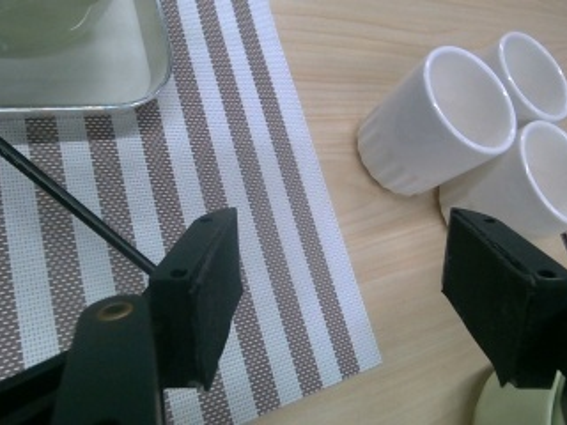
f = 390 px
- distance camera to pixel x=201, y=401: 163 mm
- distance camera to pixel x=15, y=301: 151 mm
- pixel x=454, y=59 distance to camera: 200 mm
